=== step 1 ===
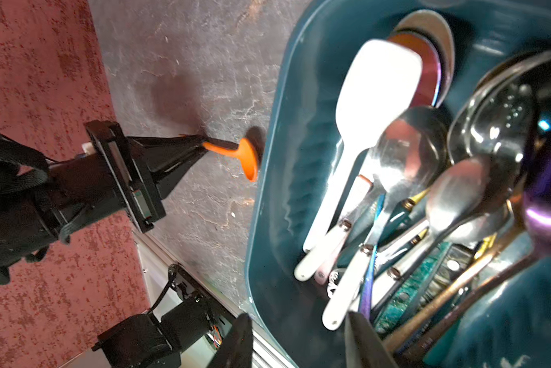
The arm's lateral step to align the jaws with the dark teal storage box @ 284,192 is 11 millimeters left.
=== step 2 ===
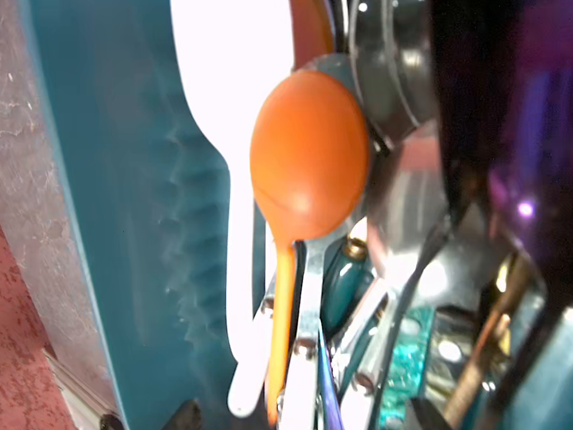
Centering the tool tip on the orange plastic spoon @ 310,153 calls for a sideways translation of 1 millimeter right.
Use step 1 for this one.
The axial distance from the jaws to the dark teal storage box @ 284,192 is 105 millimeters.
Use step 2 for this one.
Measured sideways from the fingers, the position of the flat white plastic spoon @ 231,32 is 22 millimeters left.
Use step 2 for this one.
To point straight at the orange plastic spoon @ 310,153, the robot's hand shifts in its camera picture up.
